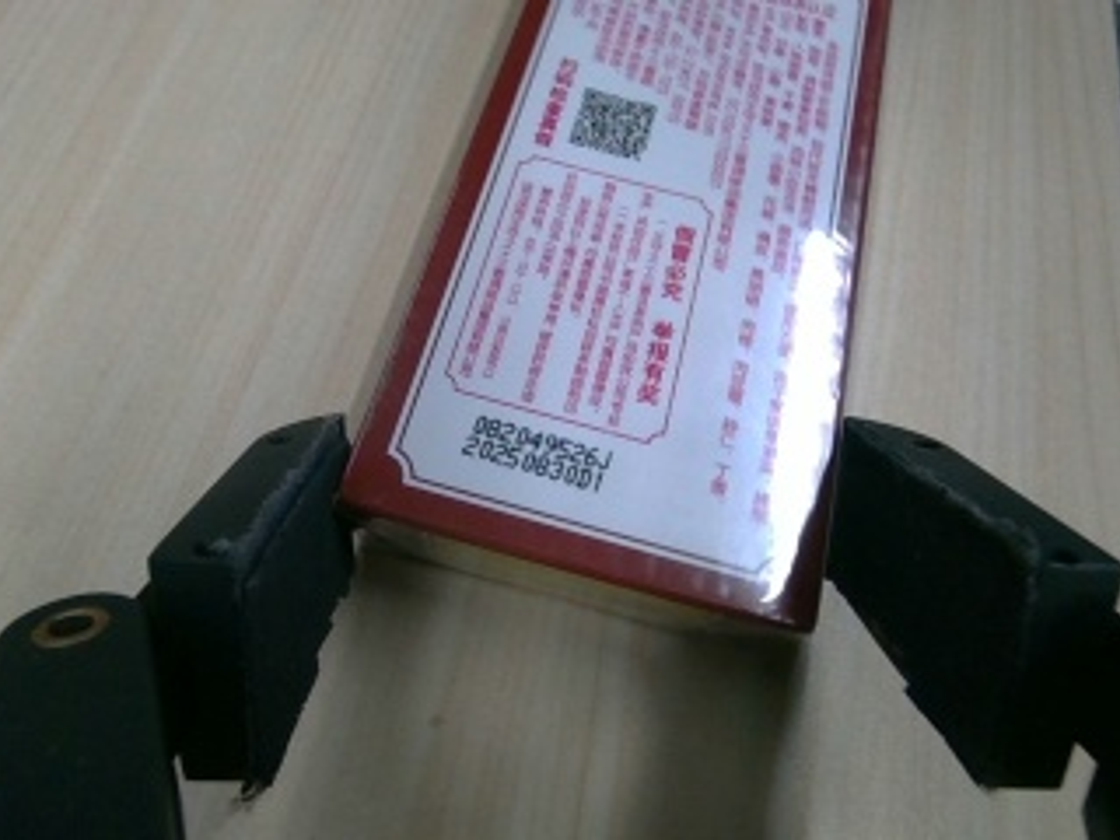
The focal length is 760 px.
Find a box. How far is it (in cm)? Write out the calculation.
Location: (593, 446)
Edge pixels: (426, 269), (850, 319)
Apparent span = sqrt((850 - 426)**2 + (319 - 269)**2) = 427 px
Physical span ~ 5.7 cm
Distance = focal length * physical span / apparent span = 760 * 5.7 / 427 = 10.1 cm
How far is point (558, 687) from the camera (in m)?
0.107
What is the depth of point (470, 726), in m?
0.104
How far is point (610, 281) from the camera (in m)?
0.102
